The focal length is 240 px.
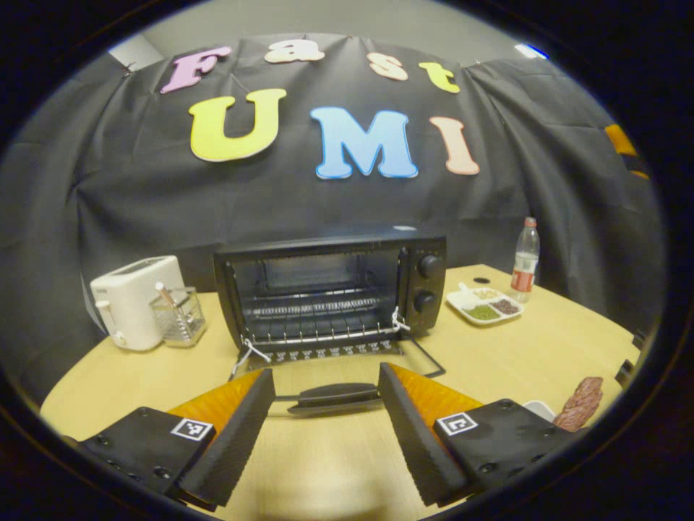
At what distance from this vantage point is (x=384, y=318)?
1.374ft

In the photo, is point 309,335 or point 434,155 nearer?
point 309,335

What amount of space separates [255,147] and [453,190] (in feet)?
2.40

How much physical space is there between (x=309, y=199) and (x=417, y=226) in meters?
0.39

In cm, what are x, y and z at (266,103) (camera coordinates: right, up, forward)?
(-25.6, 62.2, 59.1)

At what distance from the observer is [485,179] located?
0.82 meters

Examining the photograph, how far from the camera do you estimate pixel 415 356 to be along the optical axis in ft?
1.12

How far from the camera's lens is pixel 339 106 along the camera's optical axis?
2.167ft

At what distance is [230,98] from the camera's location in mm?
552

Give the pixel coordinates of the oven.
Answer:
(329,297)

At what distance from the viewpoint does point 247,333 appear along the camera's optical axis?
0.35m

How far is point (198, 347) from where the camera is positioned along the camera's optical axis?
0.36m

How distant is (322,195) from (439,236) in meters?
0.47

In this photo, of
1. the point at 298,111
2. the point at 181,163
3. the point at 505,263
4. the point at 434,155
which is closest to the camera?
the point at 181,163

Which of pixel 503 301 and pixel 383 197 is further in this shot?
pixel 383 197

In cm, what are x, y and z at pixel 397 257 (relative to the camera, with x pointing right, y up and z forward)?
(8.1, 0.5, 36.3)

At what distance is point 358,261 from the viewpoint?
0.56 metres

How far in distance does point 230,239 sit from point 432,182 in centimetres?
74.3
